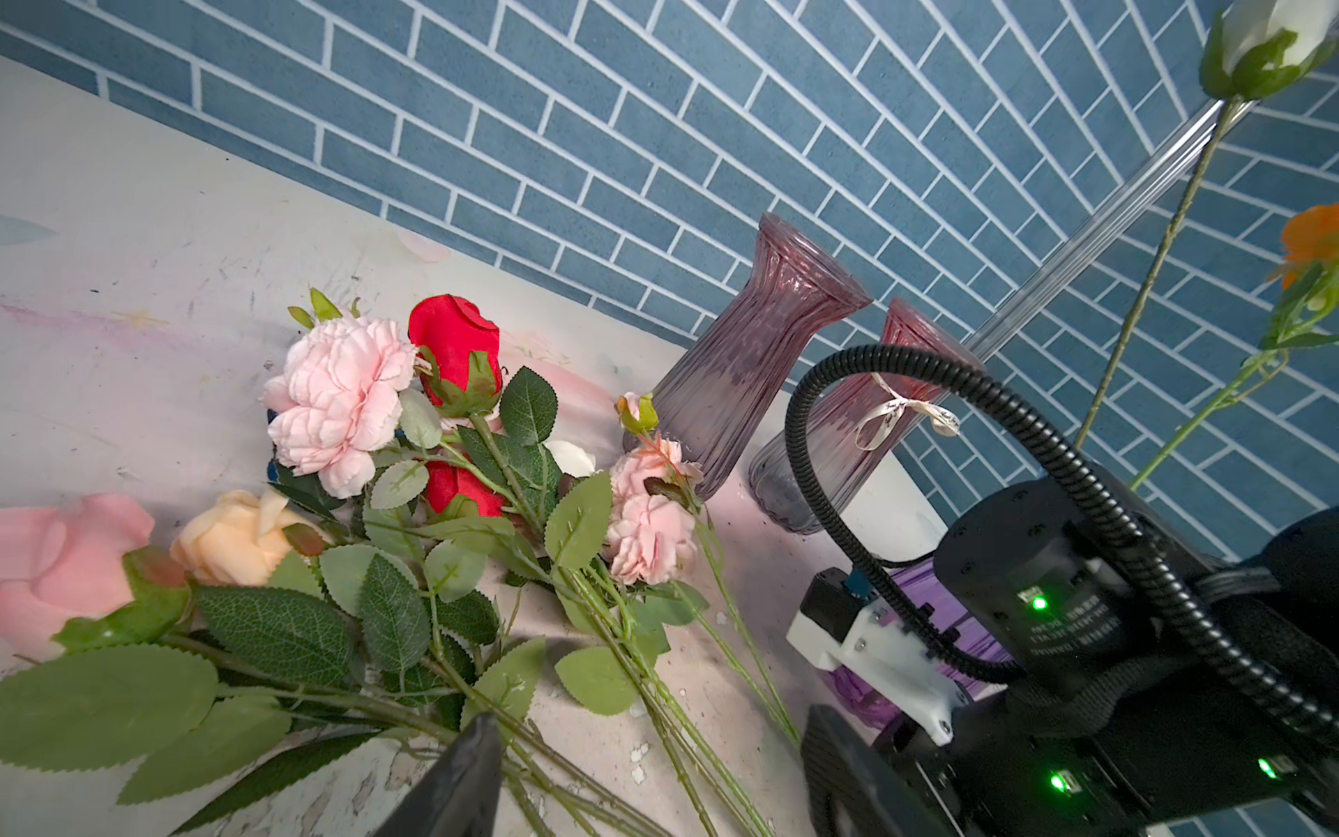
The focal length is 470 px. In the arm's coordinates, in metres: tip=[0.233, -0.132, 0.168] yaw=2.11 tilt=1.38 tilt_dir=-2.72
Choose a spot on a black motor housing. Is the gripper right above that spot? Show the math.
Black motor housing: at (1065, 616)
Spot straight below the gripper: below the image
Error right in the image ≈ 0.135 m
Error up in the image ≈ 0.046 m
Image right, in the arm's axes = (cos(yaw), sin(yaw)) = (cos(2.11), sin(2.11)) = (-0.513, 0.858)
Image up, in the arm's axes = (-sin(yaw), cos(yaw)) = (-0.858, -0.513)
Move = error right × image right + error up × image up = 0.135 × (-0.513, 0.858) + 0.046 × (-0.858, -0.513) = (-0.109, 0.092) m
Target = tip + move = (0.233, -0.132) + (-0.109, 0.092) = (0.124, -0.040) m
Distance to move = √((-0.109)² + 0.092²) = 0.143 m
Lined up (within 0.02 m)? 0.143 ≥ 0.02, so no
